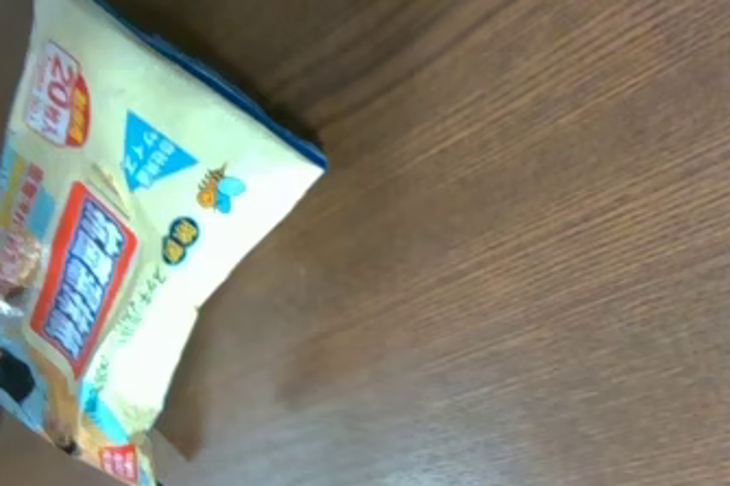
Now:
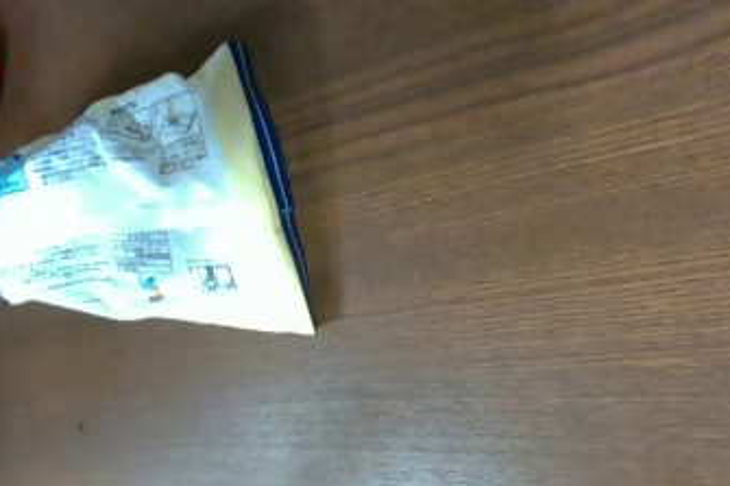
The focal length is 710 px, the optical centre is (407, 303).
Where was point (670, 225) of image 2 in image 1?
[488, 210]
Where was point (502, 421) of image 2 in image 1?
[403, 436]
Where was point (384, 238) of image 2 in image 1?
[244, 293]
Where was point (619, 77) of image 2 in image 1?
[401, 86]
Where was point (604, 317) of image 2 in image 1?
[460, 311]
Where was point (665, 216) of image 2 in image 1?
[482, 203]
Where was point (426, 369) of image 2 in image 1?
[320, 406]
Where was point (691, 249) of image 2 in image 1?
[514, 227]
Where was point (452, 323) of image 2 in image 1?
[330, 356]
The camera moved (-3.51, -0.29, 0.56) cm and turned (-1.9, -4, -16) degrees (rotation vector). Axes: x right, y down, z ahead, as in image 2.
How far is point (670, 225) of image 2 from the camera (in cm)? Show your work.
Match in image 1: (488, 210)
Lens distortion: small
Corrected for the turn = (488, 210) rotated by (1.9, 4, 16) degrees = (565, 218)
Shift in x = 565 - 670 = -105 px
Pixels from centre = 565 - 407 = 158 px
Depth = (focal length * move right - pixels from centre * move ahead) / shift = (710 * (-3.51) - 158 * 0.56) / (-105) = (-2492.1 - 88.48) / (-105) = -2580.58 / (-105) = 24.6 cm
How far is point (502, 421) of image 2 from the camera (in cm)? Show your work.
Match in image 1: (403, 436)
Lens distortion: small
Corrected for the turn = (403, 436) rotated by (1.9, 4, 16) degrees = (419, 413)
Shift in x = 419 - 502 = -83 px
Pixels from centre = 419 - 407 = 12 px
Depth = (focal length * move right - pixels from centre * move ahead) / shift = (710 * (-3.51) - 12 * 0.56) / (-83) = (-2492.1 - 6.72) / (-83) = -2498.82 / (-83) = 30.1 cm
